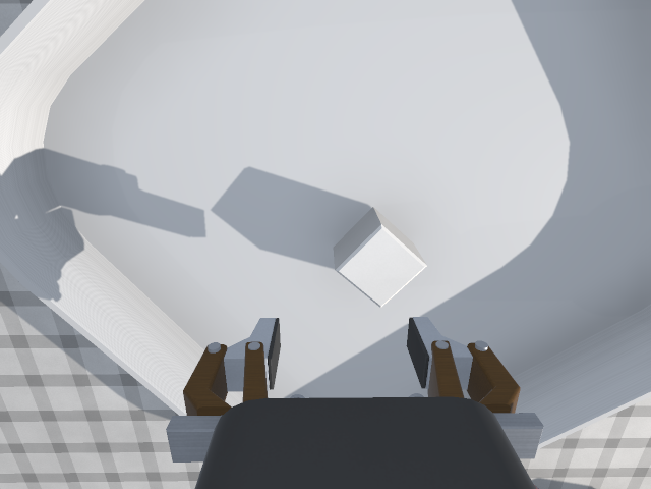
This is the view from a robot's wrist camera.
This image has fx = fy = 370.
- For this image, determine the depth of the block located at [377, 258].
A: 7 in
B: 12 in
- A
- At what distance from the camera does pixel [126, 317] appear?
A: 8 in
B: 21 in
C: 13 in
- A
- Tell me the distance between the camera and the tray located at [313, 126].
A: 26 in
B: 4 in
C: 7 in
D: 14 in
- C
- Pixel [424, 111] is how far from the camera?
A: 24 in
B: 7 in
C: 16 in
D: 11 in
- B
